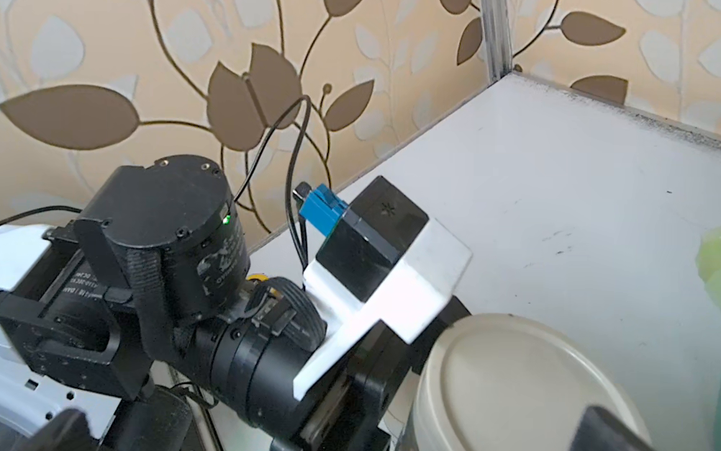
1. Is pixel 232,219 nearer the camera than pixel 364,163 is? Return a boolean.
True
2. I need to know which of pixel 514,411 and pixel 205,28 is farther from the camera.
pixel 205,28
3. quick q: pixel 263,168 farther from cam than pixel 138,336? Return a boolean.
True
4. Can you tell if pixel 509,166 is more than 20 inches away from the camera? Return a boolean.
True
